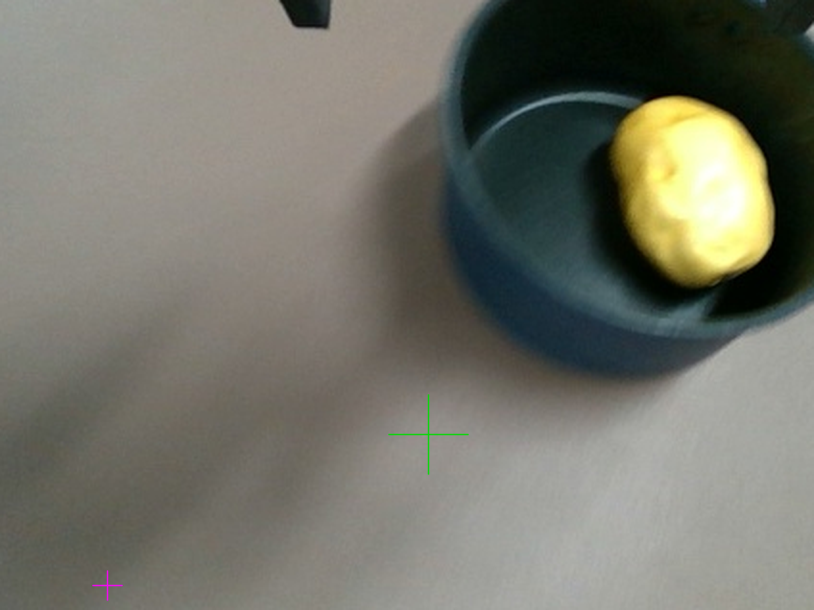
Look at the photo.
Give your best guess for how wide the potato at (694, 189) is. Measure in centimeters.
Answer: 6.2 cm
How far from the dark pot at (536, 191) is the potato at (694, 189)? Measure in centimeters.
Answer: 8.4 cm
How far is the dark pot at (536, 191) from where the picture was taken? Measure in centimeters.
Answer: 35.5 cm
